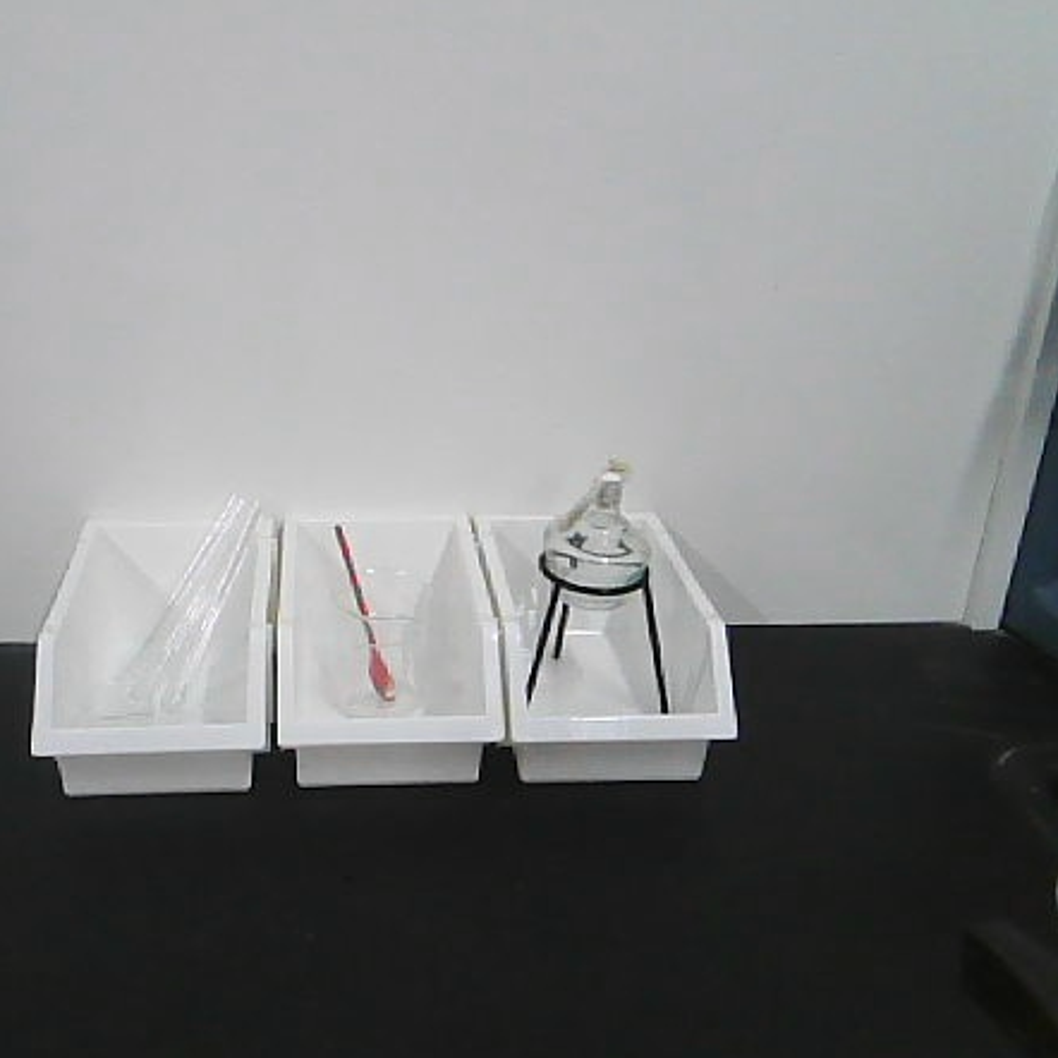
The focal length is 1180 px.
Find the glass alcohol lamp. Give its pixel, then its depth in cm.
(597, 530), 85.1 cm
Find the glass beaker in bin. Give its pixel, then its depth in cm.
(377, 652), 92.7 cm
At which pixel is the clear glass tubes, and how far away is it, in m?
(202, 606), 0.970 m
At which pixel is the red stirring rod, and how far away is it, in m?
(379, 666), 0.928 m
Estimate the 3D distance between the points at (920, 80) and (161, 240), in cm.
57.1
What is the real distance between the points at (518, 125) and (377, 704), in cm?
44.9
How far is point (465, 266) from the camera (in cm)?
90.3
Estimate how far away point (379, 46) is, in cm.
83.4
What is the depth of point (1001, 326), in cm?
94.2
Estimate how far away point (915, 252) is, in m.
0.918
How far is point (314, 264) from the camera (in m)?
0.897
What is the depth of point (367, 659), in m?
0.928
